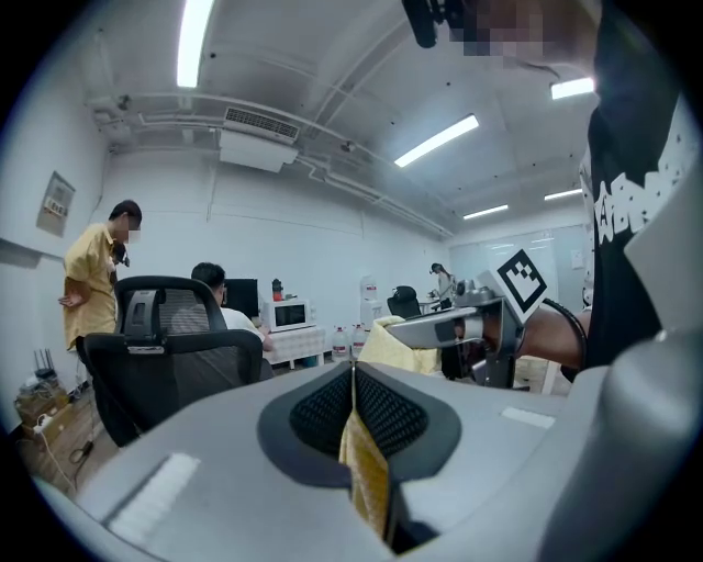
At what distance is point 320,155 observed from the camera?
2.119m

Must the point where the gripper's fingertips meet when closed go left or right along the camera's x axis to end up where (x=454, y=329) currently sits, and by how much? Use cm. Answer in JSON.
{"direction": "right", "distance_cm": 9.4}

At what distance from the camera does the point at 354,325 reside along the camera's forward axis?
2953mm

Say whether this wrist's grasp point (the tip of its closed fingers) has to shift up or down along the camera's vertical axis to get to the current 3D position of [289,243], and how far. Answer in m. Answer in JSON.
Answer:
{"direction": "up", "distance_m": 0.613}

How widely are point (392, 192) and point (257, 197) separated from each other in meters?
2.764

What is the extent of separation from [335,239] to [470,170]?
3.544 metres

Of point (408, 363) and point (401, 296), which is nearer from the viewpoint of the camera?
point (408, 363)

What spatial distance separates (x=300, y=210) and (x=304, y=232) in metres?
0.382

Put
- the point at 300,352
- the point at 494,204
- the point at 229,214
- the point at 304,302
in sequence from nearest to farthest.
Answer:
the point at 300,352
the point at 304,302
the point at 229,214
the point at 494,204

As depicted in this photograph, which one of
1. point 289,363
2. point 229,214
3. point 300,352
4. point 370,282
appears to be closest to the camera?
point 300,352

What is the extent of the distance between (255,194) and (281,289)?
1.679 m

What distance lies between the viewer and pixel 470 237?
15.589ft

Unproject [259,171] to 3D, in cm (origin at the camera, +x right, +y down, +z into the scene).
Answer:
(-142.8, -168.7, 212.1)

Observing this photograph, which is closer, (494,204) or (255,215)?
(255,215)

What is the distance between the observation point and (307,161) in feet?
6.705

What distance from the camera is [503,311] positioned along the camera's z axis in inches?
4.90

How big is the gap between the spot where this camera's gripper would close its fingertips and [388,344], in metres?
0.064

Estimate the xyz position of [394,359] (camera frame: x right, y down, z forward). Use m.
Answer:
(0.044, 0.081, 0.156)

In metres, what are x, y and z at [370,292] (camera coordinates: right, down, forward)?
(0.349, 0.233, 3.000)

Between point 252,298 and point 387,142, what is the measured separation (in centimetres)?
319.4

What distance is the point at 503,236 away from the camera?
3909mm

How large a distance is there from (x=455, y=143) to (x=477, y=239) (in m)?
3.389

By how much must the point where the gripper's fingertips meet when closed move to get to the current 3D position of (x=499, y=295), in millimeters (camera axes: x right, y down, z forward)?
(141, -37, 25)

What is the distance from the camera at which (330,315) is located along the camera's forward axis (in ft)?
9.016

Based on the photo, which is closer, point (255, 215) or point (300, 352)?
point (300, 352)

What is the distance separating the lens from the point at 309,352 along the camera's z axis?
1.354 meters

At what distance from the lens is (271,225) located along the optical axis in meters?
2.255
